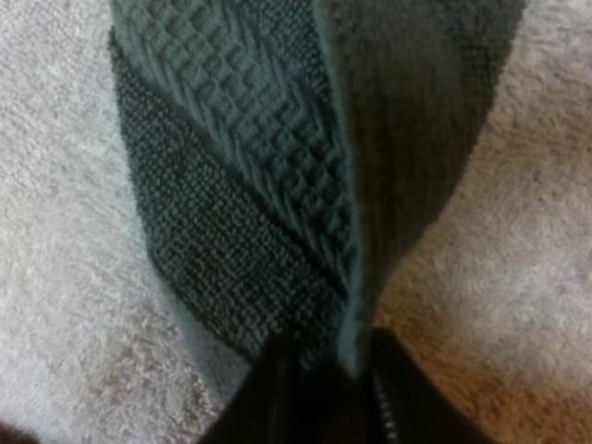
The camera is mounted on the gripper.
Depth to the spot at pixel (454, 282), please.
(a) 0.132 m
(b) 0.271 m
a
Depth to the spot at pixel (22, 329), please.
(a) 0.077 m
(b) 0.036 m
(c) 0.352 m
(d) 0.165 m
d
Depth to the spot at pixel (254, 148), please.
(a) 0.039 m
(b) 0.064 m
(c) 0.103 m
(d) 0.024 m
c
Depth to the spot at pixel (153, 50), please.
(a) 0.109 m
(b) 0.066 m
a
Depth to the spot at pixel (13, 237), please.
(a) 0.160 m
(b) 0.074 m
a
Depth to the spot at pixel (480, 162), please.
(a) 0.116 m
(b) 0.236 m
a
